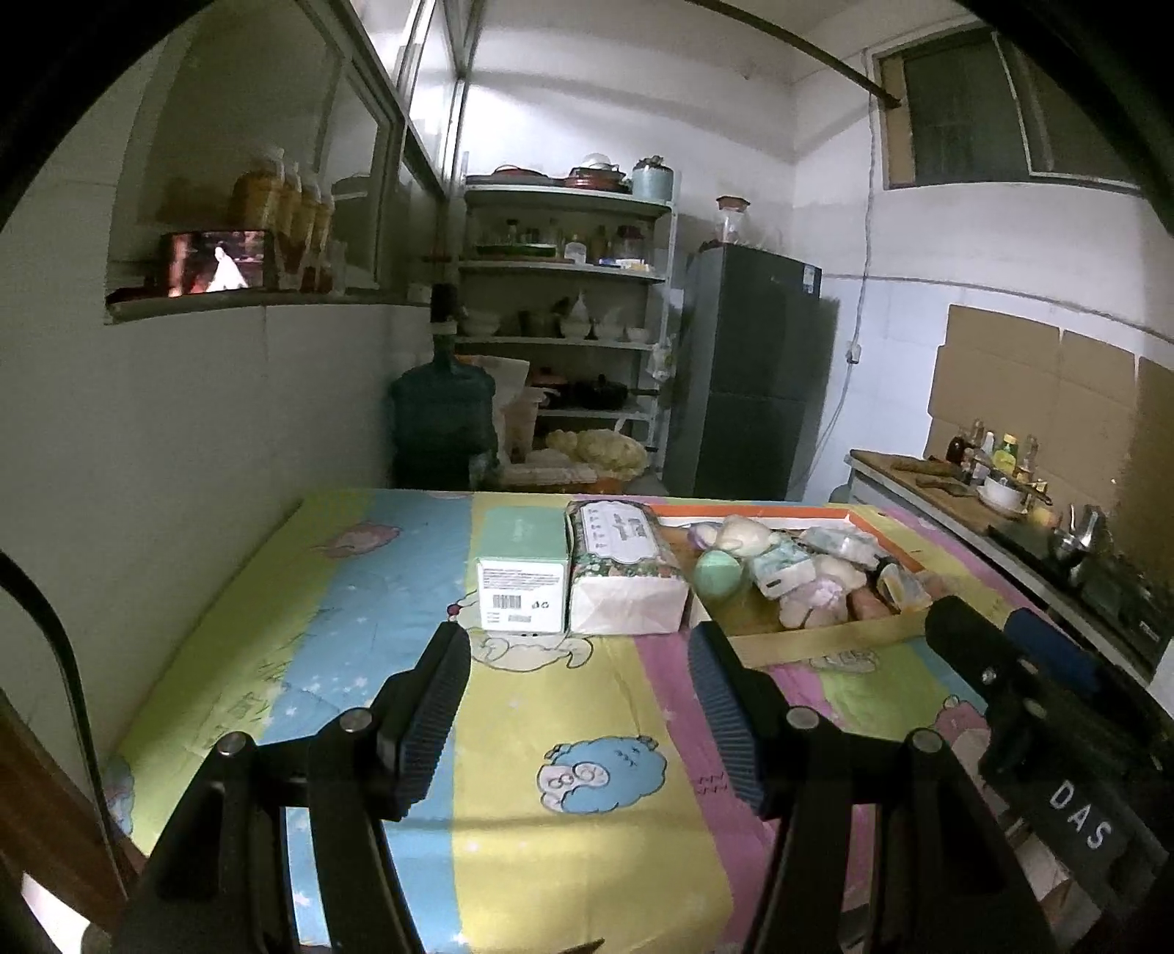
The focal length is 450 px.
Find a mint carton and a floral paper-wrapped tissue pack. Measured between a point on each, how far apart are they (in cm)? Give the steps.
Mint carton: at (523, 580), depth ≈ 31.2 cm
Floral paper-wrapped tissue pack: at (624, 577), depth ≈ 31.4 cm
Difference in the image plane ≈ 7.1 cm
Depth difference = 31.4 - 31.2 = 0.2 cm
Straight-line distance = sqrt(difference in the image plane^2 + depth difference^2) = sqrt(7.1^2 + 0.2^2) = 7.1 cm
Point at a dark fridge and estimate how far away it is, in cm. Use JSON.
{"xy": [749, 368], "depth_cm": 197.1}
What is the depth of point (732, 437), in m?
2.12
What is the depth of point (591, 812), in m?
0.20
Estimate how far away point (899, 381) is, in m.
1.59
